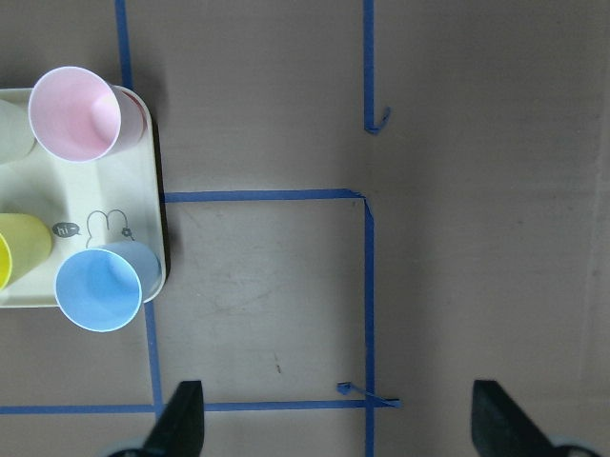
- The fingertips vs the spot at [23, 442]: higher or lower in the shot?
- Higher
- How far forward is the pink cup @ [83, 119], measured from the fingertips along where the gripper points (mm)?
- Approx. 291 mm
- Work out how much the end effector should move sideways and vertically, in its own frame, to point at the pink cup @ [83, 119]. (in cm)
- 23.6 cm to the left, then 13.5 cm up
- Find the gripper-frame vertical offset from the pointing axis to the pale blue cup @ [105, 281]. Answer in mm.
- 29 mm down
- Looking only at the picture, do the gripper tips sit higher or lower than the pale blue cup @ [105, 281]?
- Lower
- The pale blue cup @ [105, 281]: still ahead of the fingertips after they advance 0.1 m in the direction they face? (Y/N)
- Y
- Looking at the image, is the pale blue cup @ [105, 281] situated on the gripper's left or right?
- Left
